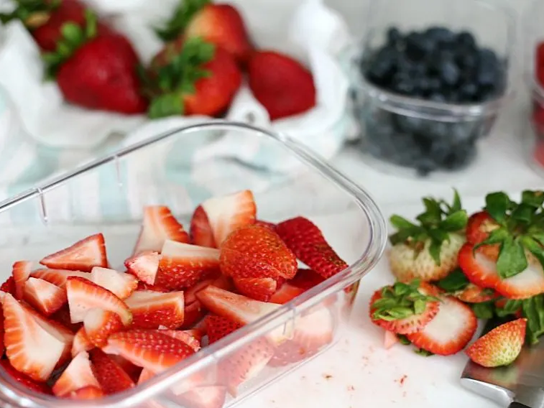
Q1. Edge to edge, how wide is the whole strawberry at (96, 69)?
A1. 4.0 cm

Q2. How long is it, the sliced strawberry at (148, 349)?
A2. 2.9 cm

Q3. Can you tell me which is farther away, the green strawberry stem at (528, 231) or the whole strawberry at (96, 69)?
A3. the whole strawberry

